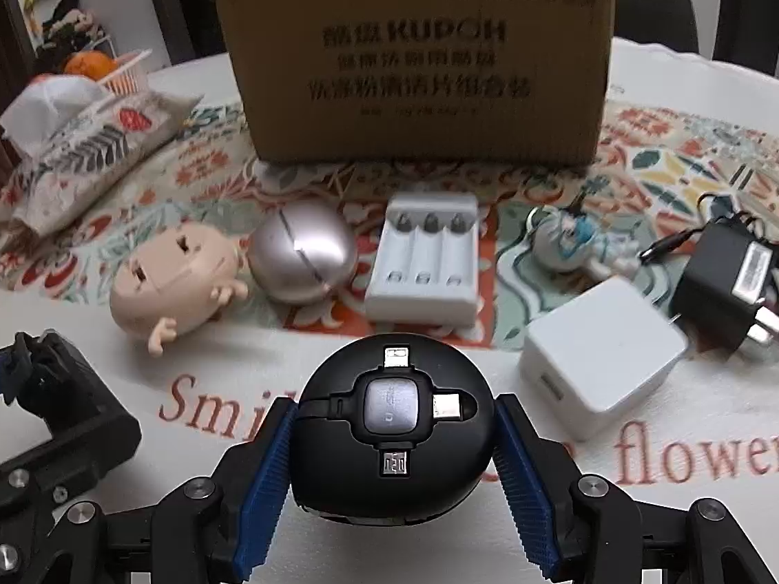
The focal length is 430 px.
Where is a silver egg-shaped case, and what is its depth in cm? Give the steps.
Location: (302, 252)
Endpoints: (257, 281), (347, 225)
Size in pixels = sqrt((347 - 257)^2 + (281 - 225)^2) = 106 px
True size: about 4.8 cm
Distance = focal length * true size / size in pixels = 430 * 4.8 / 106 = 19.5 cm
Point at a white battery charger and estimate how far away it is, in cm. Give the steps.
Location: (429, 262)
Endpoints: (375, 258), (478, 262)
Size in pixels = sqrt((478 - 375)^2 + (262 - 258)^2) = 103 px
True size: about 4.7 cm
Distance = focal length * true size / size in pixels = 430 * 4.7 / 103 = 19.6 cm
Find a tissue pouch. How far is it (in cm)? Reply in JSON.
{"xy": [91, 152], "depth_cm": 28.4}
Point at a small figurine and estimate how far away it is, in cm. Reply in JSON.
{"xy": [567, 242], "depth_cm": 17.3}
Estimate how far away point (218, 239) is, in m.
0.18
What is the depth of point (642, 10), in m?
0.56
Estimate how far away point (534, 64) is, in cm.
19.3
